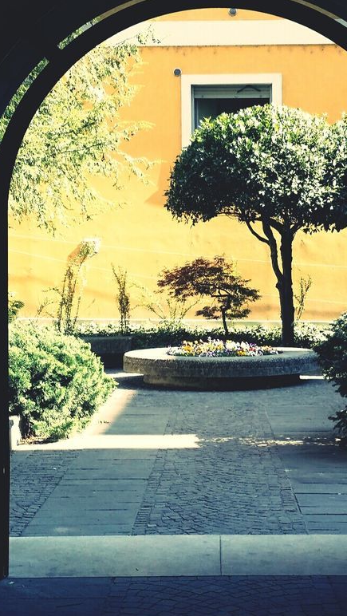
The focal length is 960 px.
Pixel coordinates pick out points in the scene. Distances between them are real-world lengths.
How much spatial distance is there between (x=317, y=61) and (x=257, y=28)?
1297 millimetres

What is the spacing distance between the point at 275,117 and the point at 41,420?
7516mm

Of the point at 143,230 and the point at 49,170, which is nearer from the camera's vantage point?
the point at 49,170

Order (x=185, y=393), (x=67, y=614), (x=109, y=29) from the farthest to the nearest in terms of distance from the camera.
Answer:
(x=185, y=393) > (x=109, y=29) > (x=67, y=614)

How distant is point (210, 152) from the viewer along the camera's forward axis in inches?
588

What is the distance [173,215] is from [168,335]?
6.81ft

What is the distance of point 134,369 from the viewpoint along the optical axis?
14.4m

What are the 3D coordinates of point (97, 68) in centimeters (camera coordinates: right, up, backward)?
(-100, 316, -1278)

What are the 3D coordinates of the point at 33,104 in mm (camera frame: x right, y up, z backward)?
(-711, 1029, -4923)

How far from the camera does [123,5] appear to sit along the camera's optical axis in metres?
5.41

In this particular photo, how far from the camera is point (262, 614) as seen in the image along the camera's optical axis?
14.4ft

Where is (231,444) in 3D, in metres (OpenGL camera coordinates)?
(0.56, -1.32, -9.28)

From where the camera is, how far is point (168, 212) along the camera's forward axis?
18.2 meters

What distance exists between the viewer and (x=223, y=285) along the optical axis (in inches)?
625

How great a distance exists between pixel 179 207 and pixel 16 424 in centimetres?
719

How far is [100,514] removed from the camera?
643 cm

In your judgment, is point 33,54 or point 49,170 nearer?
point 33,54

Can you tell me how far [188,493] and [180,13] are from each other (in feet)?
42.4

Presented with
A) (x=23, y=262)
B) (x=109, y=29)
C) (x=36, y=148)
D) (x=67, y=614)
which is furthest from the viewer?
(x=23, y=262)

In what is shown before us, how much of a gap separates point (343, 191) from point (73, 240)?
5.64 m

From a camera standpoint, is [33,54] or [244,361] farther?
[244,361]

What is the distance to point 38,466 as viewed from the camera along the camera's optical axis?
26.8ft

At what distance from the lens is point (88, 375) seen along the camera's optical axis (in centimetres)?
1054
